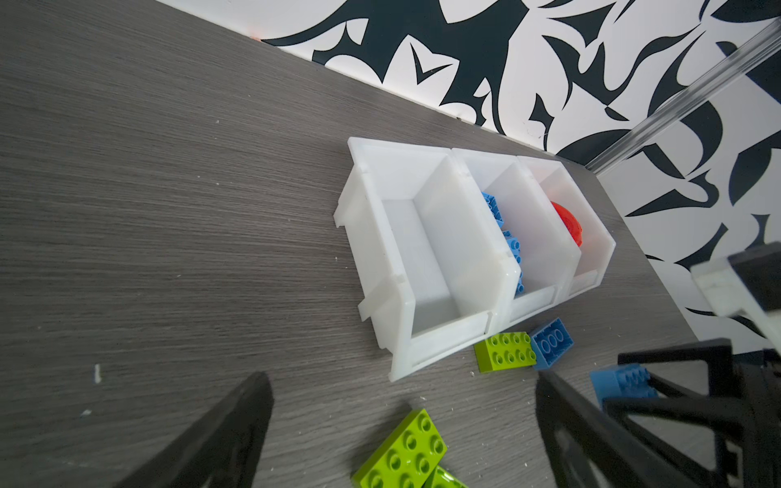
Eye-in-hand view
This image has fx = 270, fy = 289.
Should a hand pushing the green brick at (505,351) toward the gripper rest on its left side, camera's view? Answer in JSON. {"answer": "no"}
From which side should air be blown at the studs-up brick at (622,380) to move it toward the photo's middle, left or right? Answer in JSON. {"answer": "right"}
